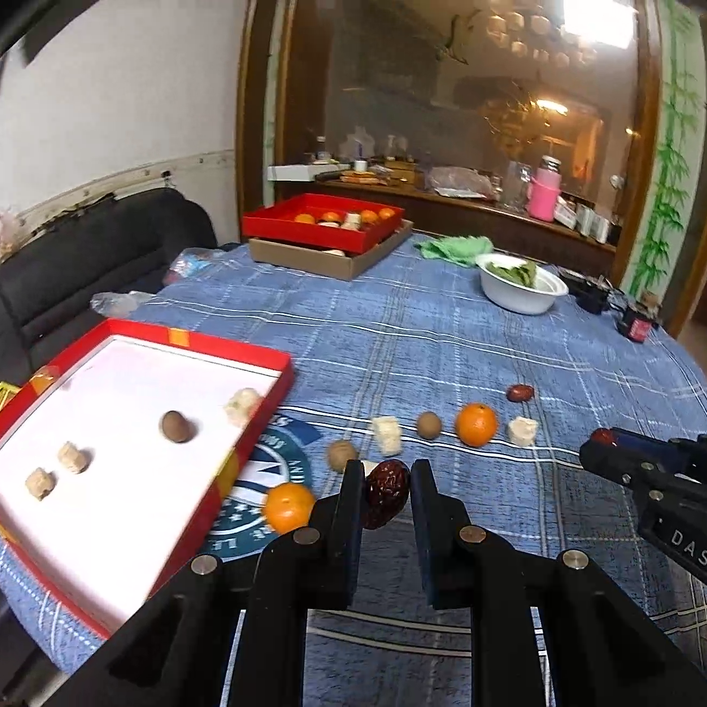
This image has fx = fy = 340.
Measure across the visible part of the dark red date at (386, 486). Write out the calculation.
True size ≈ 2.7 cm
Edges: (384, 525), (389, 458)
Size in pixels = √((389 − 384)² + (525 − 458)²) = 67 px
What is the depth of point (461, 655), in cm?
13.6
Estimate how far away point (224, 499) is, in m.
0.20
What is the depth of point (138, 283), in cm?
92.5
